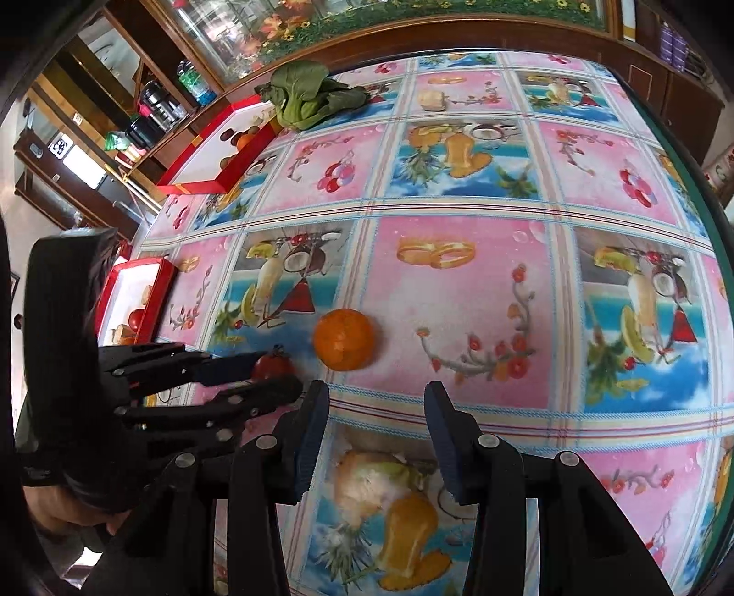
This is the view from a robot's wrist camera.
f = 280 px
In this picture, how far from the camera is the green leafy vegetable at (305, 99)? Around 27.4cm.
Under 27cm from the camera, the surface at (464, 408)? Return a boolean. True
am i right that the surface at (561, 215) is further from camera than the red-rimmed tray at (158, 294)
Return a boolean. False
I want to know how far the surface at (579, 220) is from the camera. Around 15.7cm.
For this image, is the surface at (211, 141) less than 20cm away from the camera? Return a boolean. False
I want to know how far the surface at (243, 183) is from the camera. Around 31.4cm.
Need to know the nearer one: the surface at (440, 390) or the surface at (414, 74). The surface at (440, 390).
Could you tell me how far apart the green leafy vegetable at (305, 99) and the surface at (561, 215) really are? Around 32.2cm.
